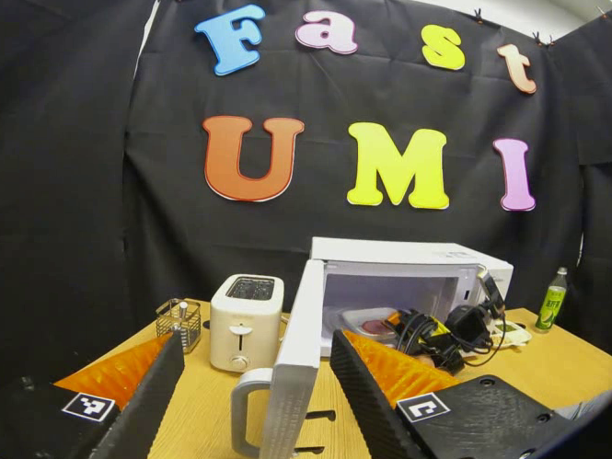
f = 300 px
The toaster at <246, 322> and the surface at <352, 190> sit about twenty-two inches from each other.
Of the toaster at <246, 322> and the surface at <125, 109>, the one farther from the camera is the surface at <125, 109>.
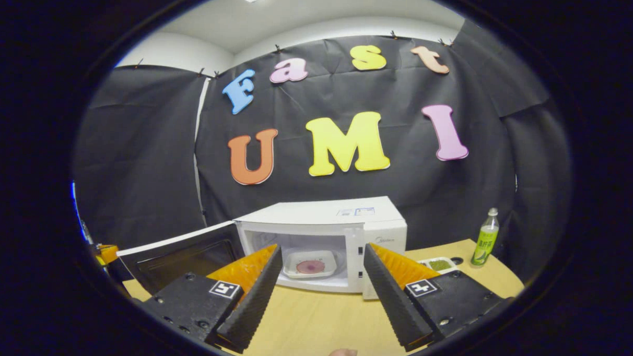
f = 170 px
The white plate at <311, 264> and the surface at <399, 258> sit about sixteen inches from each other.
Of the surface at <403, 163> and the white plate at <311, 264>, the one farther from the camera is the surface at <403, 163>.
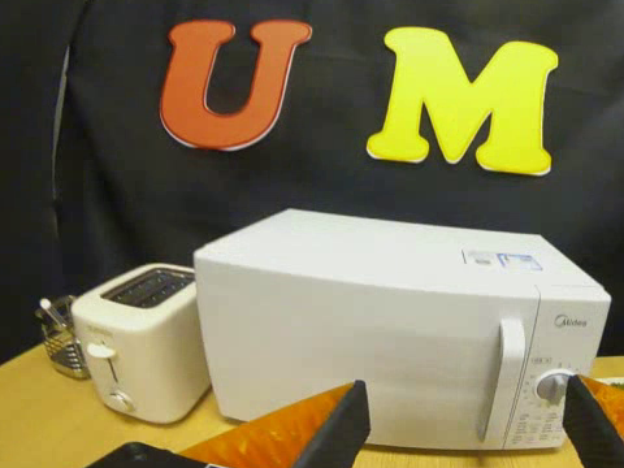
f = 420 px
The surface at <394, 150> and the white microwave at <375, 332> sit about eighteen inches from each other.
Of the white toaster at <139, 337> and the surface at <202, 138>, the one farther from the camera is the surface at <202, 138>.
